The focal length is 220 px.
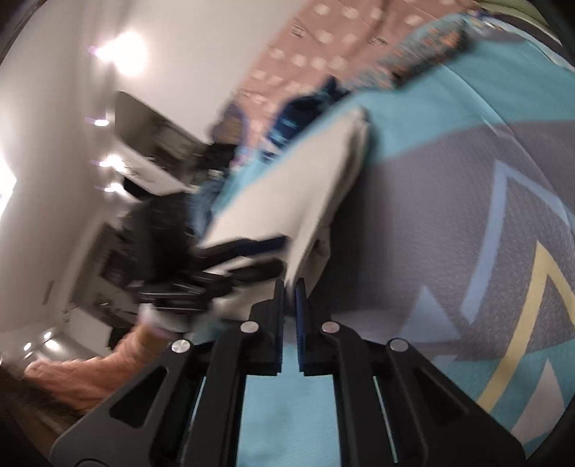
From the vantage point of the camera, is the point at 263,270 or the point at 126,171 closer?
the point at 263,270

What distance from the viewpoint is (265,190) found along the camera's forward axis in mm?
423

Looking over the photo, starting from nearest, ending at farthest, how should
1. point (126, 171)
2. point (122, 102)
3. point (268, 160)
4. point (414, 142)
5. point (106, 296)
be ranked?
1. point (414, 142)
2. point (268, 160)
3. point (122, 102)
4. point (126, 171)
5. point (106, 296)

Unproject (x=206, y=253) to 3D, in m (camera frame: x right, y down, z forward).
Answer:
(-0.097, 0.031, 0.250)

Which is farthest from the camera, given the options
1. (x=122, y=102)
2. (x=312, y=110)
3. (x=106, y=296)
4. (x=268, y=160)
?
(x=106, y=296)

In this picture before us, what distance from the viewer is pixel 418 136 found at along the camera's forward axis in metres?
0.171

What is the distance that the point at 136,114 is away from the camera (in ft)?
9.008

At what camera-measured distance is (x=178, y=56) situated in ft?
4.012

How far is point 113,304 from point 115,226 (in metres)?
2.323

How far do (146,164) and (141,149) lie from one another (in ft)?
2.734

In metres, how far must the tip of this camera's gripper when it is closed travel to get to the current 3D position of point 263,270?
0.059

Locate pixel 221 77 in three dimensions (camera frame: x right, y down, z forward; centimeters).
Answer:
(-51.8, -116.0, 135.6)

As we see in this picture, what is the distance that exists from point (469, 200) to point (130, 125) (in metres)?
4.166

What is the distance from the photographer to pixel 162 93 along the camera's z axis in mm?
1588

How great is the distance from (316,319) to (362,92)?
0.402 m

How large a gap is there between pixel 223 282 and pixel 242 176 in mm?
1005

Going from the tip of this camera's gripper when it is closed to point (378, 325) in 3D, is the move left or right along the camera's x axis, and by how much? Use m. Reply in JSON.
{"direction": "right", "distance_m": 0.054}

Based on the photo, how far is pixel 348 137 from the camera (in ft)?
0.813

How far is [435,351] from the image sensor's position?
0.080 meters

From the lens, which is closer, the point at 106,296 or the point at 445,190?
the point at 445,190

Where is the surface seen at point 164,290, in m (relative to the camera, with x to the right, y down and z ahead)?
(-0.111, 0.056, 0.169)

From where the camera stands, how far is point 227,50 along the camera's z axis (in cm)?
113.9

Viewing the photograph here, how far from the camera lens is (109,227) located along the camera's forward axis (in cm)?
399.7

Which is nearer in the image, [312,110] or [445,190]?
[445,190]

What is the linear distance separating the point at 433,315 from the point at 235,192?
3.614ft

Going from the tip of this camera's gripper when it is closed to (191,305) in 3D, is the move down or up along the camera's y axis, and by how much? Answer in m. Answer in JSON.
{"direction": "down", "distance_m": 0.027}

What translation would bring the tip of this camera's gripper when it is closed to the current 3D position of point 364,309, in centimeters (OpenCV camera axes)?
(4.9, 1.7, 0.3)
